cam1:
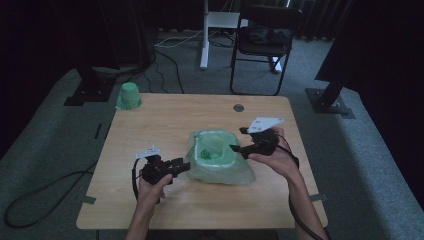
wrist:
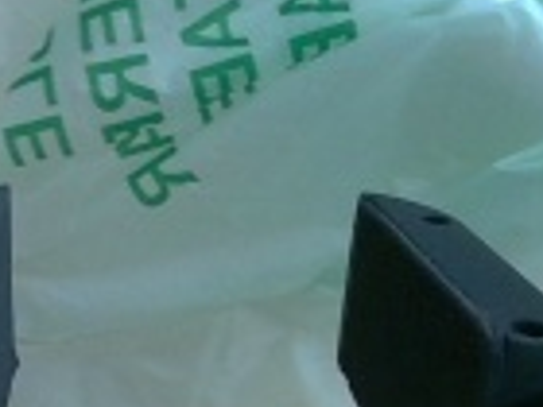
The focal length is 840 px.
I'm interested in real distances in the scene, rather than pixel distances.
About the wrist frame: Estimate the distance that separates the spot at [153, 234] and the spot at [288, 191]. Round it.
About 2 cm.
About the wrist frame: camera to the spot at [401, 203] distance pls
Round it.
About 10 cm.
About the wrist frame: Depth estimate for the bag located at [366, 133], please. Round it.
About 13 cm.
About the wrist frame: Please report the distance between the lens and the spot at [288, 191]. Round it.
About 13 cm.
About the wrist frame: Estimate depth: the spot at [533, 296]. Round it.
About 8 cm.
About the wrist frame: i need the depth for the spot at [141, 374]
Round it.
About 14 cm.
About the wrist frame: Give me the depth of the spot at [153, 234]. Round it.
About 13 cm.
